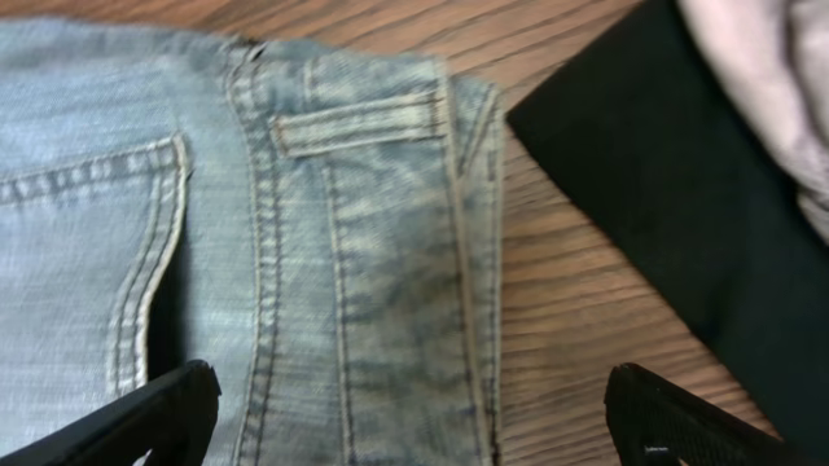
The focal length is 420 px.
If you covered the left half of this photo with your hand, would most of the black garment at (631, 130) still be visible?
Yes.
Would a small rightward step of the gripper, as seen by the wrist camera, shrink its side-to-side gap to the patch pocket at (93, 211)?
No.
If this image were displayed normally, would the part of the black garment at (631, 130) show up on the left or right half?
Right.
If you had to point to where the patch pocket at (93, 211) is, would you point left or right of centre?
Left.
